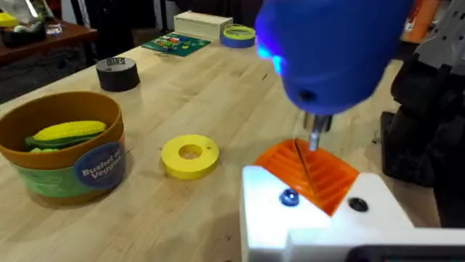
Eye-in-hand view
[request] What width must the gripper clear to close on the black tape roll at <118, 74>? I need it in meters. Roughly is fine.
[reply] About 0.08m.
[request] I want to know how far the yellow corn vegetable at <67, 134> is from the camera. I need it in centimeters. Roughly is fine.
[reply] Estimated at 34cm.
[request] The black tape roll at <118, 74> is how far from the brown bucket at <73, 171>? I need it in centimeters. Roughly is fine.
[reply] About 33cm.
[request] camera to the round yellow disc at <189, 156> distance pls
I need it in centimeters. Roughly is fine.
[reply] It's about 42cm away.
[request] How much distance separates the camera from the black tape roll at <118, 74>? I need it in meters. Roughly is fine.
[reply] It's roughly 0.57m from the lens.
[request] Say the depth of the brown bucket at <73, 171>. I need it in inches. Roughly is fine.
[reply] It's 12in away.
